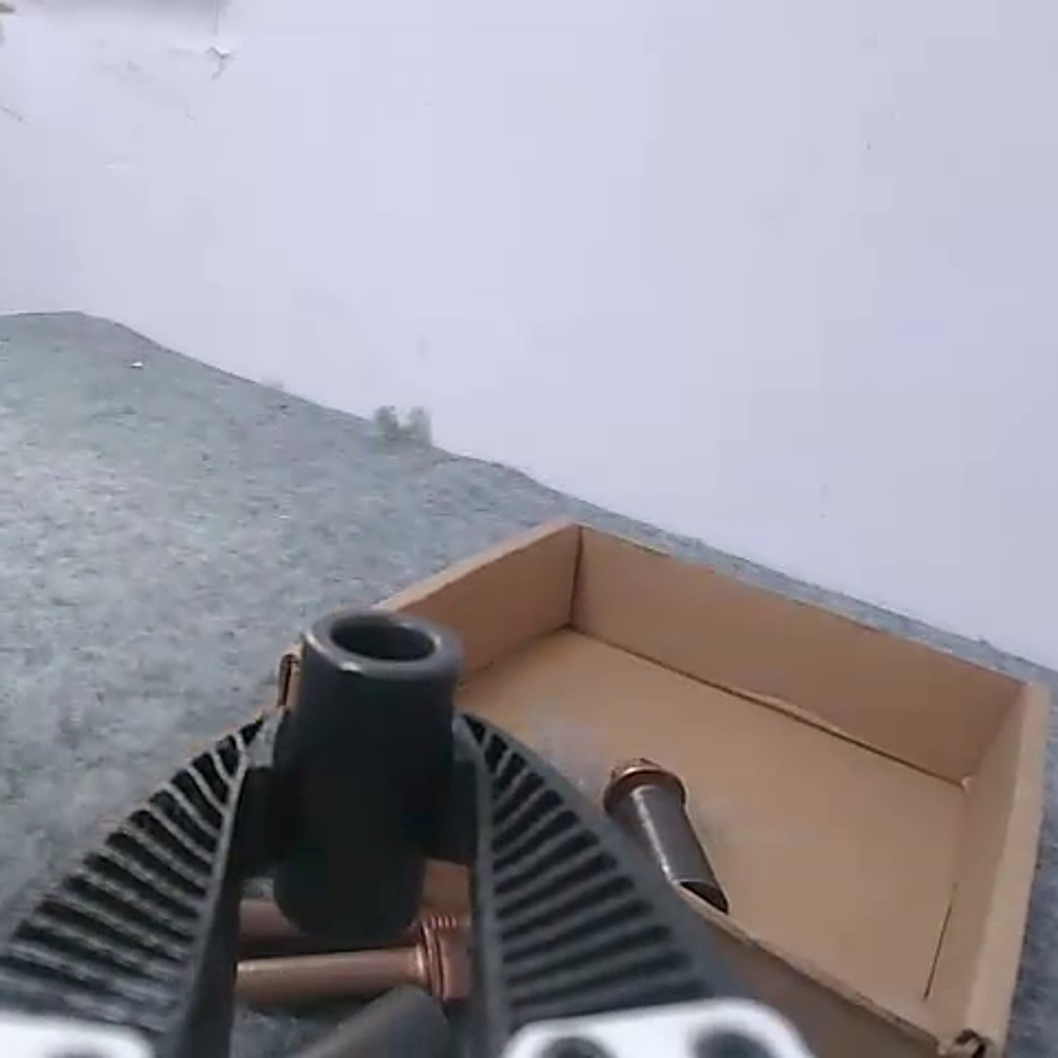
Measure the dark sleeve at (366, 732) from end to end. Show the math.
Real size ~ 3.8 cm
Opposite edges: (332, 939), (386, 613)
Size in pixels = sqrt((386 - 332)**2 + (939 - 613)**2) = 330 px
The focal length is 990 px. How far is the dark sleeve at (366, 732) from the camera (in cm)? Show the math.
Depth = focal length * real size / size in pixels = 990 * 3.8 / 330 = 11.4 cm
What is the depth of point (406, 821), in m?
0.11
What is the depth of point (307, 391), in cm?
57.5
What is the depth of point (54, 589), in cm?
33.2
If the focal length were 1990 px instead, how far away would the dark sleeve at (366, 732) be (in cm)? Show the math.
Depth = focal length * real size / size in pixels = 1990 * 3.8 / 330 = 22.9 cm
